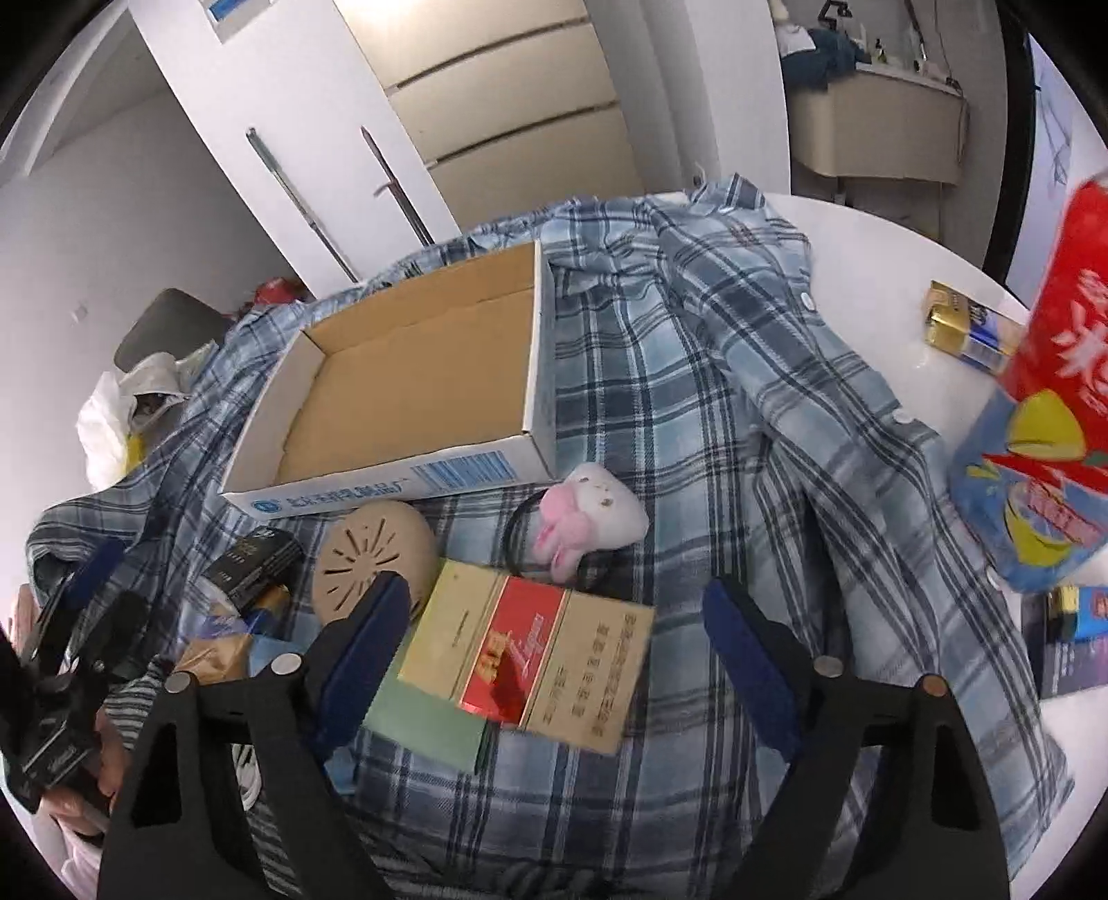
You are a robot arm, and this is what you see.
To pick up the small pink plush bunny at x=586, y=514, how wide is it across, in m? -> Probably around 0.032 meters.
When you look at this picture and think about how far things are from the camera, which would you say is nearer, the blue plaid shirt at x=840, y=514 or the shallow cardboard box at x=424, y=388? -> The blue plaid shirt is closer.
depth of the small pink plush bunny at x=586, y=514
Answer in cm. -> Maybe 16.8 centimeters.
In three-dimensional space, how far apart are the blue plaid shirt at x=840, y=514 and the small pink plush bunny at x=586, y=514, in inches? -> roughly 3.8 inches
